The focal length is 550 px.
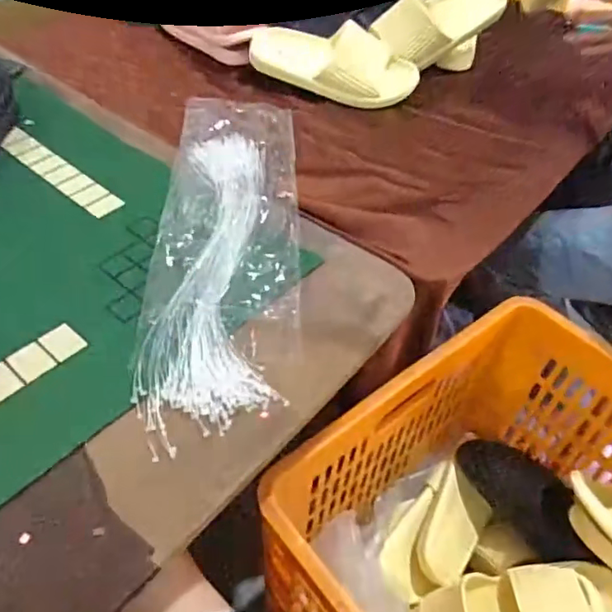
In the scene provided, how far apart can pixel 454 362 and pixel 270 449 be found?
0.359 metres

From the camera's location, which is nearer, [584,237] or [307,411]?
[307,411]

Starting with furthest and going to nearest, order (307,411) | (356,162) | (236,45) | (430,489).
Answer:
(236,45) → (430,489) → (356,162) → (307,411)

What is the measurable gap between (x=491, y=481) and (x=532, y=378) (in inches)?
7.11

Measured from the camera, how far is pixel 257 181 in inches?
26.67

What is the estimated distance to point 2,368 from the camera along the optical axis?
490 millimetres

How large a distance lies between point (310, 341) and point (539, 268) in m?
0.483

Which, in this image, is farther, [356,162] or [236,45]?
[236,45]

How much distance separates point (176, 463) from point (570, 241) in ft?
2.094

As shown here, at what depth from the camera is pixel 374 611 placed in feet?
2.451

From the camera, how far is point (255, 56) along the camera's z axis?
919 mm

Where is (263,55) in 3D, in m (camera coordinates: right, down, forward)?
(-0.071, -0.419, 0.914)

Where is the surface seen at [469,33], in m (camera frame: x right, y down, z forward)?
(0.289, -0.482, 0.966)

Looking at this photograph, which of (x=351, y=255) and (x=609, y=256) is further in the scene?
(x=609, y=256)

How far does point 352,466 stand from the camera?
0.686 meters

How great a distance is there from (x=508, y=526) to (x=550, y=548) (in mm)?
67

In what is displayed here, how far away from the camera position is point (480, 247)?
0.682 meters

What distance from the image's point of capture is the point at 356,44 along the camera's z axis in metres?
0.872

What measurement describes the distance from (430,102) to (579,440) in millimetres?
633

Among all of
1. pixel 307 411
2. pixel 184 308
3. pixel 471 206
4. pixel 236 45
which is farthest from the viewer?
pixel 236 45

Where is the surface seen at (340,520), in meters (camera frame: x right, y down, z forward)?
(0.049, 0.307, 0.781)

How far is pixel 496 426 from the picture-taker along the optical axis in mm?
936

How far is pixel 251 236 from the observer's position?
1.987 ft
